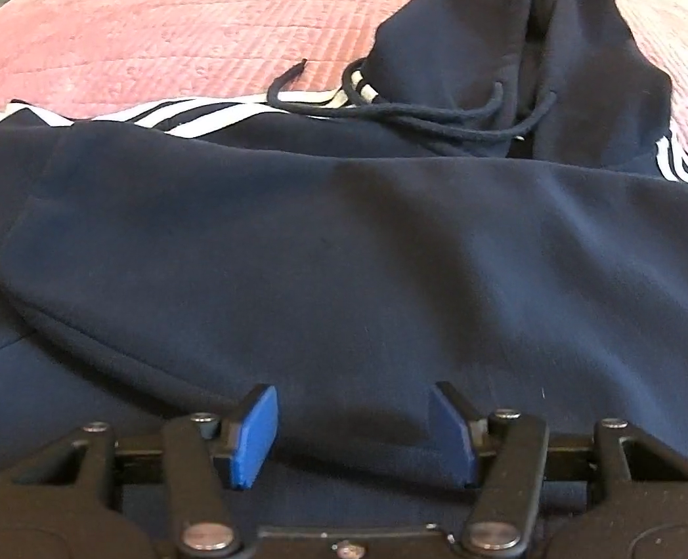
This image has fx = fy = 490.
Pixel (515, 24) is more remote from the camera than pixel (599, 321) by 14.3cm.
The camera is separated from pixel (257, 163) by 23.0cm.
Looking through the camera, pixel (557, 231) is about 22.2cm away.
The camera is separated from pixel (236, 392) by 18.3cm.
